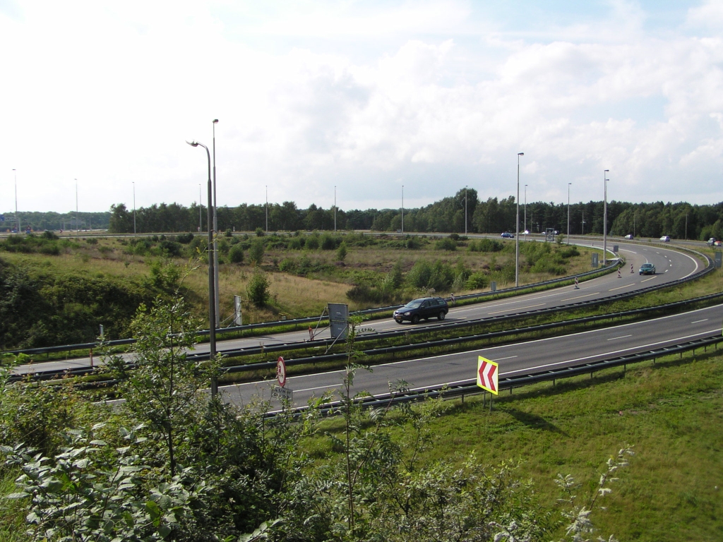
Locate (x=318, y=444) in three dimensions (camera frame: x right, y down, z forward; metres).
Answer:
(-1.05, 4.21, 12.45)

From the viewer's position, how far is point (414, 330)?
81.8 ft

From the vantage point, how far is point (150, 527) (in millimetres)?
3641

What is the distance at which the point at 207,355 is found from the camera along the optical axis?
20453mm

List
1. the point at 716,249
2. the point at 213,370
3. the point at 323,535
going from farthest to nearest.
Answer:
1. the point at 716,249
2. the point at 213,370
3. the point at 323,535

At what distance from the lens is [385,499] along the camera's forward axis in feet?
16.7

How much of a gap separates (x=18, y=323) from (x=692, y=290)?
151ft

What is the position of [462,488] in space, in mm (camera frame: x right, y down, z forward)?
(1125, 2435, 5730)

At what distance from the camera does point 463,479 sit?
5.63 m

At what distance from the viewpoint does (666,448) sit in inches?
582

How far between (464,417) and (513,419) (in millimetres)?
1514

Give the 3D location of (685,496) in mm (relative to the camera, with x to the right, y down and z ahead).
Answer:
(7997, 5560, 12633)

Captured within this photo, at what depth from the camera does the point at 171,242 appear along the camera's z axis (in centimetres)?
5856

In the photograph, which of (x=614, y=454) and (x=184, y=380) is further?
(x=614, y=454)

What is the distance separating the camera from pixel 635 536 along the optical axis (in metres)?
11.2

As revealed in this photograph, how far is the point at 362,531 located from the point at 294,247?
71.6m

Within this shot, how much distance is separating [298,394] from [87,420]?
1200cm

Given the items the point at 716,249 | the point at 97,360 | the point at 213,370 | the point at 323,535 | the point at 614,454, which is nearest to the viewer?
the point at 323,535

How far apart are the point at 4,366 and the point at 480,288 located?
4296cm

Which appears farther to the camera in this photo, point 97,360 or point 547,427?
point 97,360

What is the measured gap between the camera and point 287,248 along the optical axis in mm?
75938

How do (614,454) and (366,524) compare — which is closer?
(366,524)

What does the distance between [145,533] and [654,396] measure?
1914 cm
